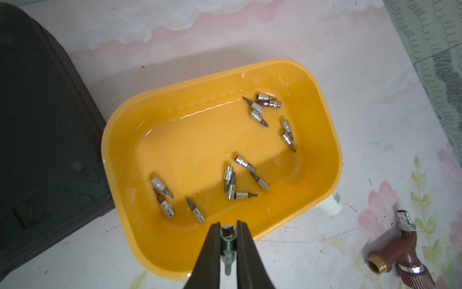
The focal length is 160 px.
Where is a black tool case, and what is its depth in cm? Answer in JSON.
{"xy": [55, 193], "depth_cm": 12.8}
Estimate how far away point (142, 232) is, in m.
0.148
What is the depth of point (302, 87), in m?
0.214
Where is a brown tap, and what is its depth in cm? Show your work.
Location: (398, 252)
Edge pixels: (367, 265), (415, 249)
Size in pixels = √((415 - 367)² + (265 - 249)²) = 51 px
Real size ≈ 8.3 cm
Depth = focal length × real size / size in pixels = 160 × 8.3 / 51 = 26.0 cm
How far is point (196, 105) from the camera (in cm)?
21.1
